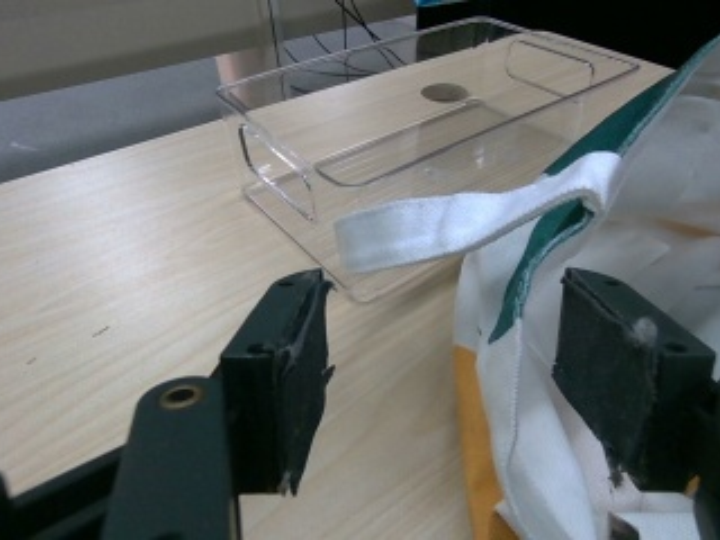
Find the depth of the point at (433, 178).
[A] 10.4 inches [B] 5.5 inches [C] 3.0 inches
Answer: [A] 10.4 inches
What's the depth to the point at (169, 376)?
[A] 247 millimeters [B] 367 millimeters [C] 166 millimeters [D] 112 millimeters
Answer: [A] 247 millimeters
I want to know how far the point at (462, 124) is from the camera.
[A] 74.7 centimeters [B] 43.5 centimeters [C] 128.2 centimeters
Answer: [B] 43.5 centimeters
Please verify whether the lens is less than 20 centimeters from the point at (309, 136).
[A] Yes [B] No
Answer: [B] No
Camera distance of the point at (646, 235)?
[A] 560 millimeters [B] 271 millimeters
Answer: [B] 271 millimeters
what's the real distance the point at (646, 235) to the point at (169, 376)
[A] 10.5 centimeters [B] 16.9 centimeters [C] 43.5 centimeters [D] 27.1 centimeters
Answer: [D] 27.1 centimeters
